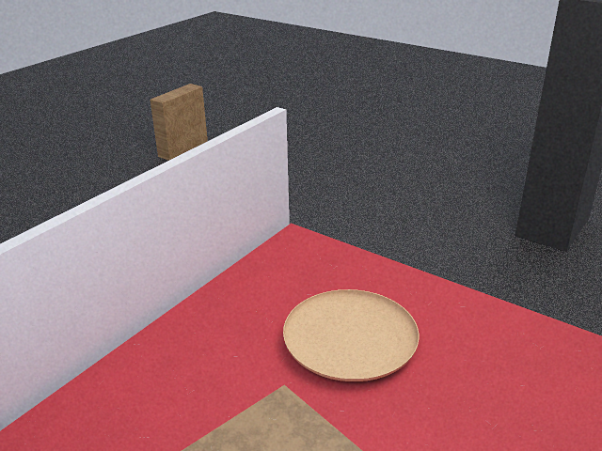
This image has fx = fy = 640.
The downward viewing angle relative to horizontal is 31 deg.
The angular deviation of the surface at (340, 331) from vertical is 90 deg.
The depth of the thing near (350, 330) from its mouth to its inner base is 2 cm.
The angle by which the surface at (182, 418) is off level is 0 deg.
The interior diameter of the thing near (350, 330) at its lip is 19 cm.
